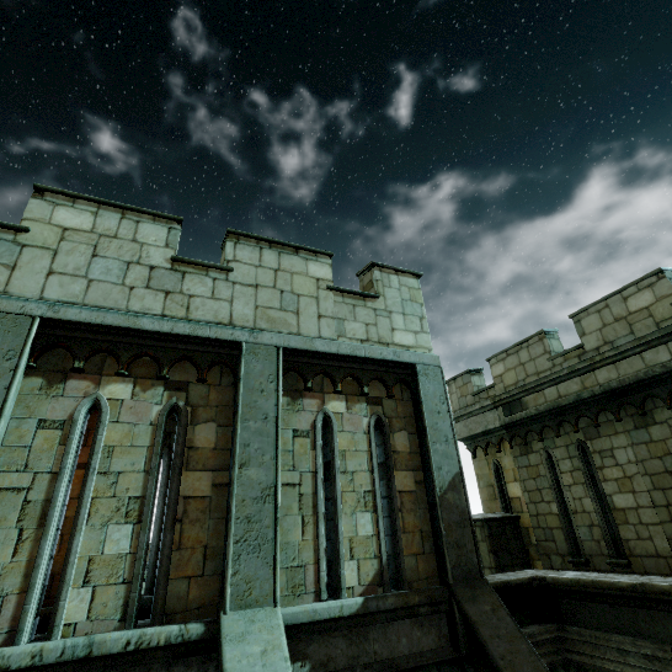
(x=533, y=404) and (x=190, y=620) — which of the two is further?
(x=533, y=404)

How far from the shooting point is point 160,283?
5954 mm

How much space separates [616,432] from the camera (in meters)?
8.94

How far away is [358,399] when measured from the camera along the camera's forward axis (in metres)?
6.78

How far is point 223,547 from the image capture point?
5.10 meters

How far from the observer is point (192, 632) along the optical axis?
449cm

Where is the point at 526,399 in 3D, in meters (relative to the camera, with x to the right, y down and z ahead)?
(5.25, 1.72, 10.95)

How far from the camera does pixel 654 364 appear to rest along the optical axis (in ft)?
26.8

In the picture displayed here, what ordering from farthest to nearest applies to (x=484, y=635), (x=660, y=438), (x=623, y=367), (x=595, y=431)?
(x=595, y=431) → (x=623, y=367) → (x=660, y=438) → (x=484, y=635)

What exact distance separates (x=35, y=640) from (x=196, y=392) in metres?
2.95

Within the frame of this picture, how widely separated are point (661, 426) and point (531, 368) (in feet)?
10.5

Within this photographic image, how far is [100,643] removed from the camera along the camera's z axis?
416 cm

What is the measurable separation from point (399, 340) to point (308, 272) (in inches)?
83.8

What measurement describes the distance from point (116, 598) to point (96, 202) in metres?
5.35

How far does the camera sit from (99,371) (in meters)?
5.32

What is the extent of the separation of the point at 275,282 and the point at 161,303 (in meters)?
1.86

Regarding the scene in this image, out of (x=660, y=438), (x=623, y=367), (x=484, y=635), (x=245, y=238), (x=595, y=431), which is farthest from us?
(x=595, y=431)

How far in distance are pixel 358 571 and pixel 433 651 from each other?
4.65 feet

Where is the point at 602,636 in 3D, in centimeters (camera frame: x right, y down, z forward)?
(373, 419, 572)

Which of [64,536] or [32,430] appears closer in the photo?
[32,430]

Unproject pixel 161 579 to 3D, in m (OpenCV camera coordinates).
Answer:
(-1.99, 2.76, 4.68)

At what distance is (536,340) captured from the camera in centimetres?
1085

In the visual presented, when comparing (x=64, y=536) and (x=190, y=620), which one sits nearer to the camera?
(x=190, y=620)
